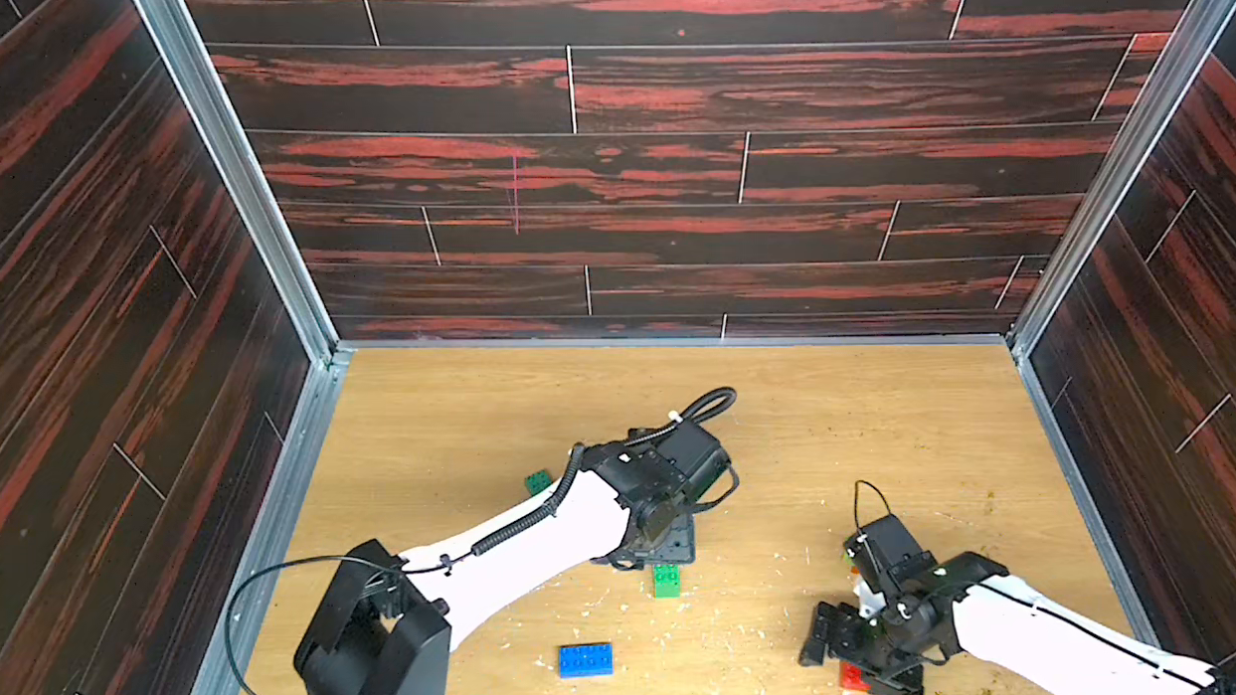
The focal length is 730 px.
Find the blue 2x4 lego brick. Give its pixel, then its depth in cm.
(591, 660), 86.9 cm
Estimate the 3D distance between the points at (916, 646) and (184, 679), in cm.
85.6
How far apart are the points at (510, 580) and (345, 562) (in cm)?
11.0
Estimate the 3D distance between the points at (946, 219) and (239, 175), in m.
0.99
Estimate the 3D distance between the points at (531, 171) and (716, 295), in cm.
35.4
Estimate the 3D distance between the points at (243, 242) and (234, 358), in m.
0.17
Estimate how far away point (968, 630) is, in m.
0.60
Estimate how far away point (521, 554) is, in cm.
51.7
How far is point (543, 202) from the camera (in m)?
1.03
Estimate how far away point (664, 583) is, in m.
0.92
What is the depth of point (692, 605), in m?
0.93
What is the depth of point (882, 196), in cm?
102.8
